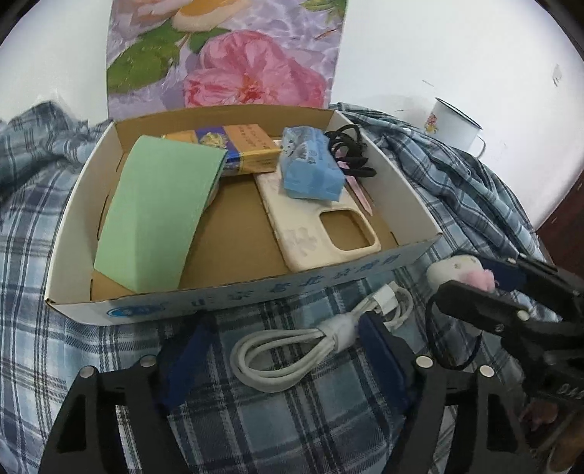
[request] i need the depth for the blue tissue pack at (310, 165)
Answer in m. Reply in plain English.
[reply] The camera is separated from the blue tissue pack at (310, 165) by 0.148m.
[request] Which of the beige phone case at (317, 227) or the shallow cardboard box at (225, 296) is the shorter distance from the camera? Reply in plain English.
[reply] Comparing the beige phone case at (317, 227) with the shallow cardboard box at (225, 296), the nearer to the camera is the shallow cardboard box.
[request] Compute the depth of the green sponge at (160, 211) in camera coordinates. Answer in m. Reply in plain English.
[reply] In this image, the depth of the green sponge at (160, 211) is roughly 0.116m.
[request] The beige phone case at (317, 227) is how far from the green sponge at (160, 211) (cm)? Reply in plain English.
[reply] The beige phone case at (317, 227) lies at a distance from the green sponge at (160, 211) of about 9.8cm.
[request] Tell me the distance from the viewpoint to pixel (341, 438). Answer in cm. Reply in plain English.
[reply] From where the picture was taken, pixel (341, 438) is about 8.5cm away.
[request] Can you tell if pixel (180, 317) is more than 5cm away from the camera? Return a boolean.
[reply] True
